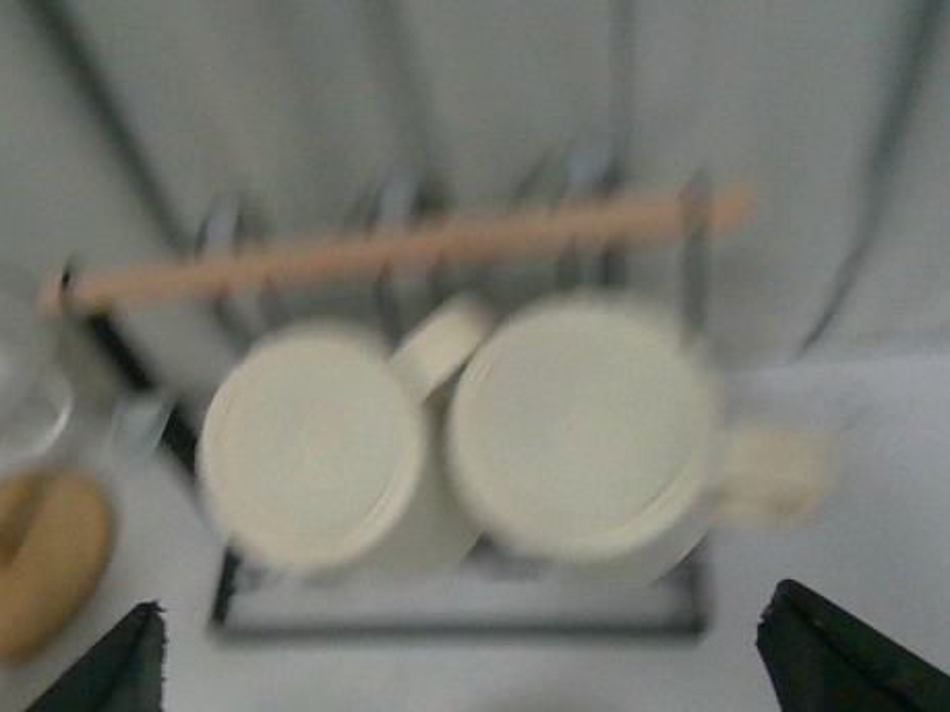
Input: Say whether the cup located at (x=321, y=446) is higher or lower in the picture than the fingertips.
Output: higher
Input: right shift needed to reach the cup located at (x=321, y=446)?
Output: no
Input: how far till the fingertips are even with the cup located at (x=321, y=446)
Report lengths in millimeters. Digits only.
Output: 121
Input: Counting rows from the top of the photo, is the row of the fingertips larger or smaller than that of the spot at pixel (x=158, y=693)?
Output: smaller
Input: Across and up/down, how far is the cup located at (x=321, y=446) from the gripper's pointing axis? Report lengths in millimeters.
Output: 19 to the left, then 51 down
